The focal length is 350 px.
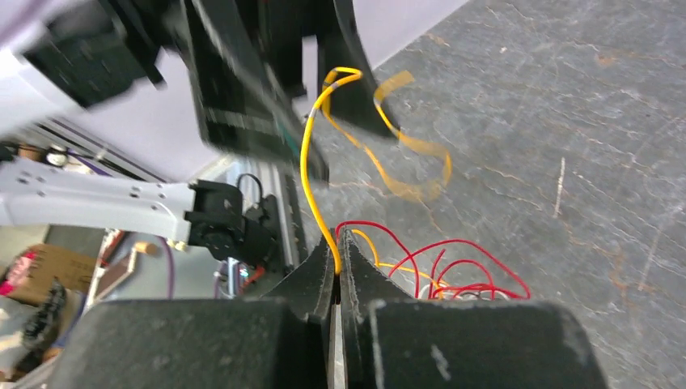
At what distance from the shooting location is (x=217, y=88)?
0.196 metres

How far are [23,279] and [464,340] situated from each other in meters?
2.859

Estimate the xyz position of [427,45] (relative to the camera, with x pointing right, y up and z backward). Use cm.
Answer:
(14.4, 24.8, -58.0)

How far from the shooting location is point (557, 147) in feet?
1.240

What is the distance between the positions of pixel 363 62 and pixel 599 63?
332 millimetres

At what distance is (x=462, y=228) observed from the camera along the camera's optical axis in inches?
15.60

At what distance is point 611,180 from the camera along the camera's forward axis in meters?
0.335

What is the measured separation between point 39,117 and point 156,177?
50.7 cm

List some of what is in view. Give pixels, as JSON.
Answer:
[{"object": "orange cable", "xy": [306, 161]}, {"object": "red strands", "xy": [465, 261]}]

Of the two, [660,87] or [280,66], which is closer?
[280,66]

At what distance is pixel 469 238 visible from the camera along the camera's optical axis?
15.17 inches

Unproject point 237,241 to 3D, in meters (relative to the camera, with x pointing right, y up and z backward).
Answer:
(-0.141, -0.064, -0.476)

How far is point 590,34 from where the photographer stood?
42.1cm

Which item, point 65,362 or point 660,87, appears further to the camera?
point 660,87

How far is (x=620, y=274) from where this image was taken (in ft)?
0.974

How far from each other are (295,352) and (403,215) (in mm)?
414

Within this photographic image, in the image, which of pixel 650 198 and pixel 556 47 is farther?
pixel 556 47

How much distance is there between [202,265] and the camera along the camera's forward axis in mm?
635
